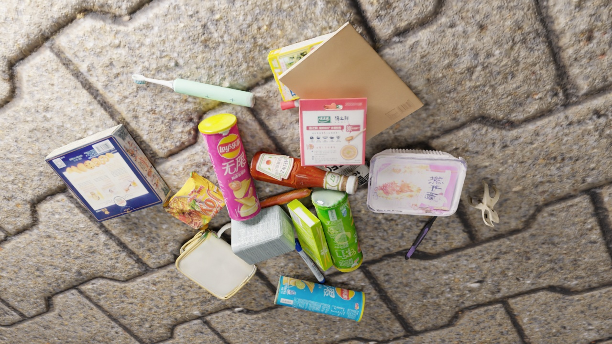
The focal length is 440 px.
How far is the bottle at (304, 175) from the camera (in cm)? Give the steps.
Opposite edges: (251, 162), (357, 187)
Real size across the view ≈ 20.6 cm
Size in pixels = √((357 − 251)² + (187 − 162)²) = 109 px
Depth = focal length × real size / size in pixels = 440 × 20.6 / 109 = 83.2 cm
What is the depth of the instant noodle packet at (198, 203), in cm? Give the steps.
Opposite edges: (212, 182), (181, 220)
Real size across the view ≈ 10.6 cm
Size in pixels = √((212 − 181)² + (220 − 182)²) = 49 px
Depth = focal length × real size / size in pixels = 440 × 10.6 / 49 = 95.2 cm
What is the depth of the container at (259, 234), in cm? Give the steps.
Opposite edges: (231, 245), (292, 224)
Real size across the view ≈ 13.7 cm
Size in pixels = √((292 − 231)² + (245 − 224)²) = 65 px
Depth = focal length × real size / size in pixels = 440 × 13.7 / 65 = 92.7 cm
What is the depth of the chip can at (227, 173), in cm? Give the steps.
Opposite edges: (215, 115), (243, 220)
Real size across the view ≈ 21.3 cm
Size in pixels = √((243 − 215)² + (220 − 115)²) = 109 px
Depth = focal length × real size / size in pixels = 440 × 21.3 / 109 = 86.0 cm
